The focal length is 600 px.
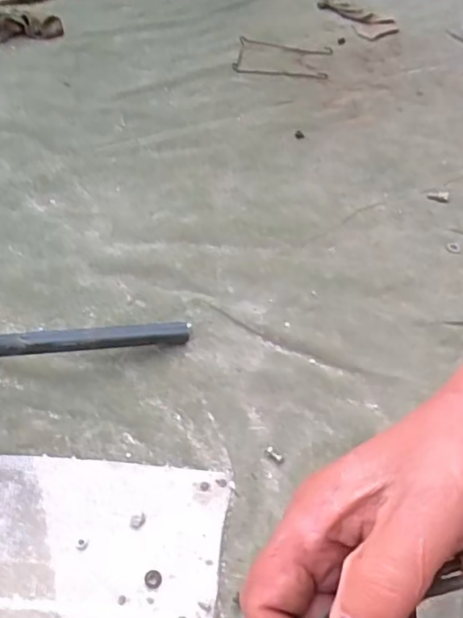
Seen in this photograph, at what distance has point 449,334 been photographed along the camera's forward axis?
0.723m

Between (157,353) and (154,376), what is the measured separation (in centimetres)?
3.4

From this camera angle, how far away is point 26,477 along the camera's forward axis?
2.043ft

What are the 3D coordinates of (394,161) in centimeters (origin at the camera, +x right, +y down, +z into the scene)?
(25.8, -23.1, 96.3)

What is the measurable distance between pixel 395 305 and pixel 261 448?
262mm

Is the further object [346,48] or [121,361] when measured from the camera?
[346,48]

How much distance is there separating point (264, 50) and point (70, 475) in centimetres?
89.9

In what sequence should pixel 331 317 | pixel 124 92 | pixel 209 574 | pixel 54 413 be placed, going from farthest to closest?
1. pixel 124 92
2. pixel 331 317
3. pixel 54 413
4. pixel 209 574

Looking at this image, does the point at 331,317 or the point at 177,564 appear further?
the point at 331,317

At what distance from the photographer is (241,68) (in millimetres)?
1133

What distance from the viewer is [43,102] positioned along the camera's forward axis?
1.076m

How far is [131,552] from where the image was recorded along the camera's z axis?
0.569 meters

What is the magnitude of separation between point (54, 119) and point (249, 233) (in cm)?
43.1

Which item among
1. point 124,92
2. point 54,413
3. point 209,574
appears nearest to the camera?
point 209,574

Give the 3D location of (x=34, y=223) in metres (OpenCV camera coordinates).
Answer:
(-0.283, -0.121, 0.878)

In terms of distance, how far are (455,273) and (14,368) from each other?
567 millimetres

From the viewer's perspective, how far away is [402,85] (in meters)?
1.082

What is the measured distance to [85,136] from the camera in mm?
1002

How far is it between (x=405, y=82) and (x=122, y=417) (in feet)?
2.589

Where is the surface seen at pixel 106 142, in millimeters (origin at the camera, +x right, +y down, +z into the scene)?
(-202, -269, 999)

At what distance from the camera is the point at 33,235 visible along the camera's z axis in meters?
0.865

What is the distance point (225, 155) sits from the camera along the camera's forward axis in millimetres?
950

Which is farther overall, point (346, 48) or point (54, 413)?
point (346, 48)
